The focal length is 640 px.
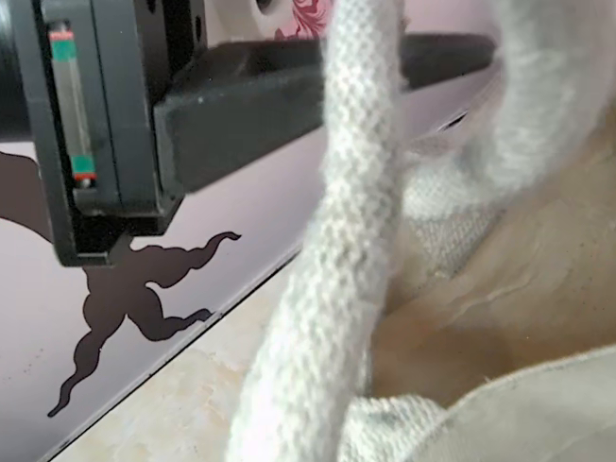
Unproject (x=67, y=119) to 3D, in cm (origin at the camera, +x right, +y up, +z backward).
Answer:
(-4.9, 2.1, -12.4)

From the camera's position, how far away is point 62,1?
0.375ft

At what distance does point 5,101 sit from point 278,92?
0.058 meters

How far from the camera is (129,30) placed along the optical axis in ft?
0.381

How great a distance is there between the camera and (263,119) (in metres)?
0.133

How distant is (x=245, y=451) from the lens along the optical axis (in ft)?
0.274

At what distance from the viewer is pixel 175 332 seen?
672 mm

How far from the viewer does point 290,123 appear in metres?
0.137

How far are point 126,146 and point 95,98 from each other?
0.035 feet

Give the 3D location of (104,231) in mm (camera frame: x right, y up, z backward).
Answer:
(-46, 0, -138)

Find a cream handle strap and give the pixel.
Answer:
(348,262)

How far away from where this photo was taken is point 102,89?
4.76 inches

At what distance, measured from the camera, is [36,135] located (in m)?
0.125
